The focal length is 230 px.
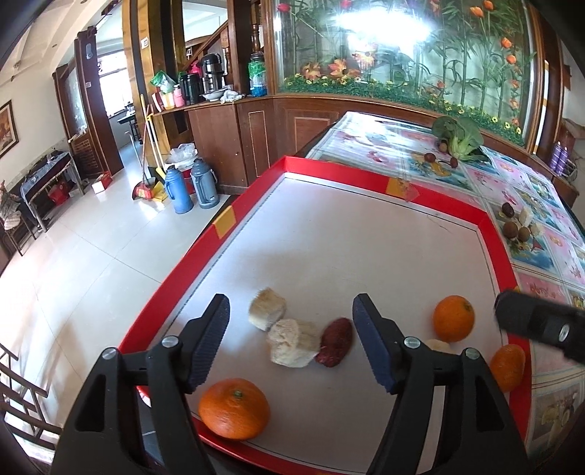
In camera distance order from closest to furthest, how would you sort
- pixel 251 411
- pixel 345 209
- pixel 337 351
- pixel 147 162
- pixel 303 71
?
pixel 251 411, pixel 337 351, pixel 345 209, pixel 303 71, pixel 147 162

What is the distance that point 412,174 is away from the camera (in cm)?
30.7

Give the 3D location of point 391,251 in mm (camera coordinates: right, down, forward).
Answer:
(87, 9, 181)

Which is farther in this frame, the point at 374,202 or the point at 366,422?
the point at 374,202

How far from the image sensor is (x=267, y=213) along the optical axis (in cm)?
21.5

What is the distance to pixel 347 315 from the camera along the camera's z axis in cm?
13.9

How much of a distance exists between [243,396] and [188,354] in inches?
1.35

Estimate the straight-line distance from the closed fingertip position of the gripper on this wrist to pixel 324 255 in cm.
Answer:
5.9

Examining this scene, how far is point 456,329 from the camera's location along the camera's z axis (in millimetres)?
104

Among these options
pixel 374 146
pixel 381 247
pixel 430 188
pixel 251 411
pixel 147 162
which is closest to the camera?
pixel 251 411

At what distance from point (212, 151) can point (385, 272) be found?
5.185 feet

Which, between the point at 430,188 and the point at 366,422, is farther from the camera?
the point at 430,188

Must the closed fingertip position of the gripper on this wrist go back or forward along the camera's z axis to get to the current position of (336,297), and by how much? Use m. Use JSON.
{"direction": "forward", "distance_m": 0.019}

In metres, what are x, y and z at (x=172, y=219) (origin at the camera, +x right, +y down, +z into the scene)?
(-0.870, -0.163, 1.494)

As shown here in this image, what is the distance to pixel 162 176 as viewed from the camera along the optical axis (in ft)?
5.579

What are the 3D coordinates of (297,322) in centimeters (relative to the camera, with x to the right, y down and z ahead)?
(0.4, 4.2, 11.2)

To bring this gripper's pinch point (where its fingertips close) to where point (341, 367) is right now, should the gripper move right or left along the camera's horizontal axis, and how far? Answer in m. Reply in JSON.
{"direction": "right", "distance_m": 0.030}

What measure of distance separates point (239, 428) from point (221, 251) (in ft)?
0.437

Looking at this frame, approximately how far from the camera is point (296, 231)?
0.650 ft

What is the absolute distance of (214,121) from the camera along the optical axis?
1271 mm

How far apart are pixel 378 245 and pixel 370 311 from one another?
103 millimetres

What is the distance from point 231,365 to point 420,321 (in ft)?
0.420

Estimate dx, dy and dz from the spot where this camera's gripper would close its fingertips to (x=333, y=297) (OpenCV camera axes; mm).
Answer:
(30, 4, 19)

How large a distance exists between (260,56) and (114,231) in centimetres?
169.6

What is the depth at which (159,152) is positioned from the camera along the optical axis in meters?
1.601

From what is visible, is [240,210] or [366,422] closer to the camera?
[366,422]

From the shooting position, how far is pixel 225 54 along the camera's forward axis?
1.174 m
